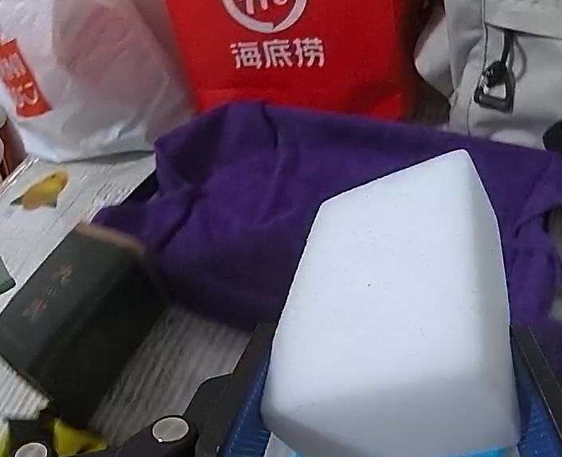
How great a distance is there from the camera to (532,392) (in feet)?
0.266

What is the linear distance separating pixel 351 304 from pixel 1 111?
9.35 inches

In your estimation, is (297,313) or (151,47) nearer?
(297,313)

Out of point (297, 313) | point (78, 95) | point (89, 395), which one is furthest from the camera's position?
point (78, 95)

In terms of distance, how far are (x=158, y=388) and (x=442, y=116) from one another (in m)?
0.364

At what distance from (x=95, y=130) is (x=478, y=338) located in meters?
0.496

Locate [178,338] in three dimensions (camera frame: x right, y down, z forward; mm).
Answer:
(-74, 76, 335)

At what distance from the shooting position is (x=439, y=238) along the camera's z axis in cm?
10.7

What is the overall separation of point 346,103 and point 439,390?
392mm

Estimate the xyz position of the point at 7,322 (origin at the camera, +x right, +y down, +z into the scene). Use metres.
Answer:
(-0.190, 0.063, 0.293)

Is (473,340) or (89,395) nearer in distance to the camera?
(473,340)

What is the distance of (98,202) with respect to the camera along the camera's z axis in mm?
484

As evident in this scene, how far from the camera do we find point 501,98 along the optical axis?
340 millimetres

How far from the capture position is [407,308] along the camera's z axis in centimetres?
9.7

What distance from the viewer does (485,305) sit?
9.2cm

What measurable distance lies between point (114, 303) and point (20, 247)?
0.753 ft

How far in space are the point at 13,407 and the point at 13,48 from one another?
0.334 meters

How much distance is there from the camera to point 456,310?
0.090 metres

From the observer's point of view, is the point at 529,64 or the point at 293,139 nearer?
the point at 529,64

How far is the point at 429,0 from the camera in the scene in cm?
40.2

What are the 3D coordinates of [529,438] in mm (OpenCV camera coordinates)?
(47, 42, 81)

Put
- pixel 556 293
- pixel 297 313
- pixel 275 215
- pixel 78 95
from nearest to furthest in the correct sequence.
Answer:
pixel 297 313, pixel 556 293, pixel 275 215, pixel 78 95

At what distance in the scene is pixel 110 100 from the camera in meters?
0.479
